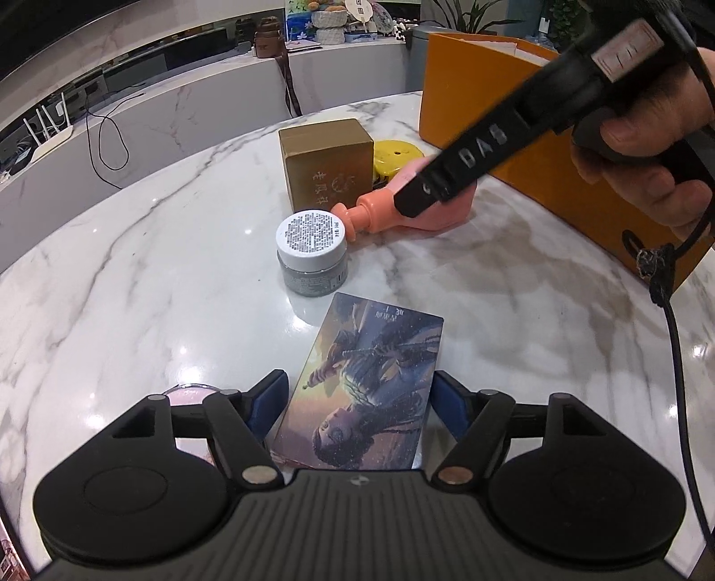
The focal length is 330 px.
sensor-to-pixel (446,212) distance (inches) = 8.5
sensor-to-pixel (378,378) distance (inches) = 5.6
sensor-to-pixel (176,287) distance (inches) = 8.0
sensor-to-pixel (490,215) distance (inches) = 9.7
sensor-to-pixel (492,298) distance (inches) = 7.8
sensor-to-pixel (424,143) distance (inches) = 12.4
